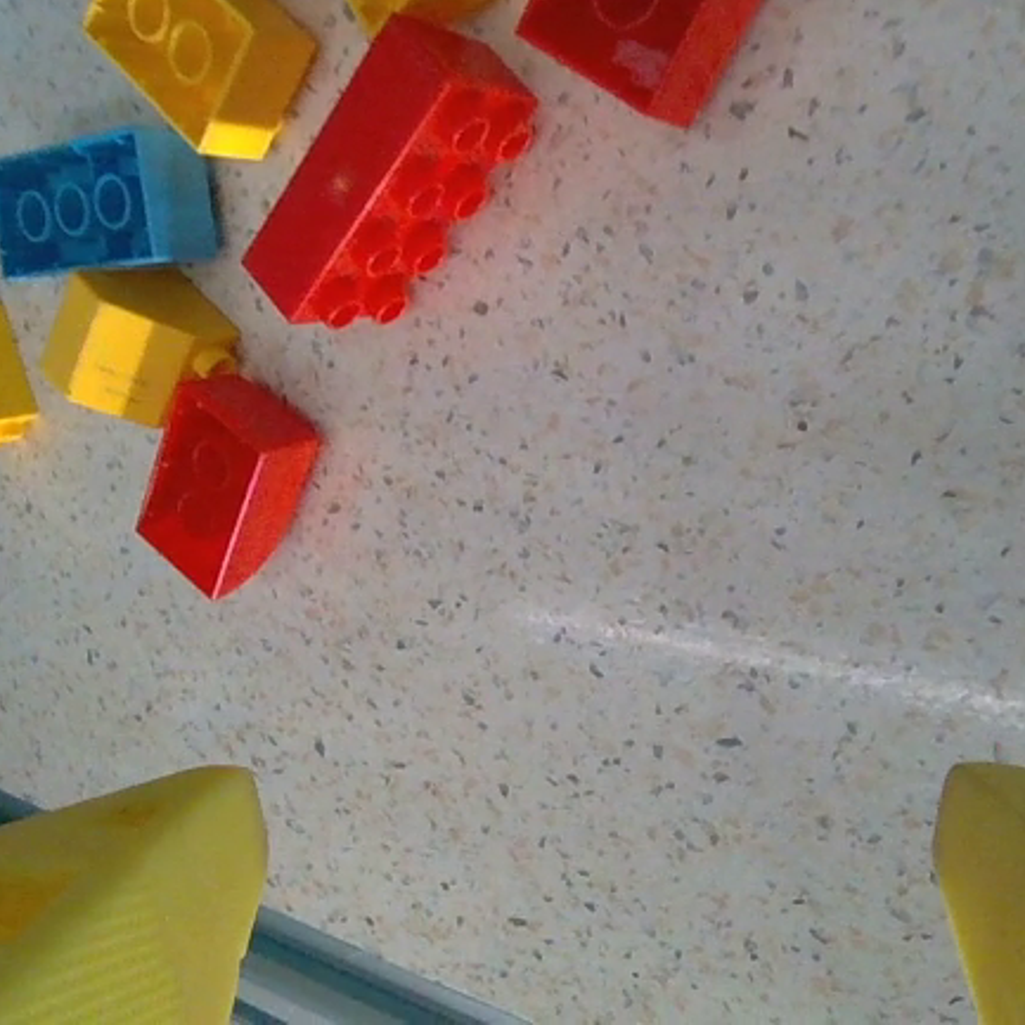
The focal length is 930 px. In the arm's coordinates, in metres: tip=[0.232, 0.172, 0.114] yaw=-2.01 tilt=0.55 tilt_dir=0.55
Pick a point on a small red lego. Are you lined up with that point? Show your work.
Small red lego: pixel (235, 458)
Where the gripper would land: (832, 559)
Offset right in the image ≈ -0.139 m
Offset up in the image ≈ 0.015 m
Image right, in the arm's axes = (cos(yaw), sin(yaw)) = (cos(-2.01), sin(-2.01)) = (-0.425, -0.905)
Image up, in the arm's axes = (-sin(yaw), cos(yaw)) = (0.905, -0.425)
Move = offset right × image right + offset up × image up = -0.139 × (-0.425, -0.905) + 0.015 × (0.905, -0.425) = (0.073, 0.119) m
Goal = tip + move = (0.232, 0.172) + (0.073, 0.119) = (0.305, 0.291) m
Length of the move = √(0.073² + 0.119²) = 0.140 m
Lined up (within 0.02 m)? 0.140 ≥ 0.02, so no
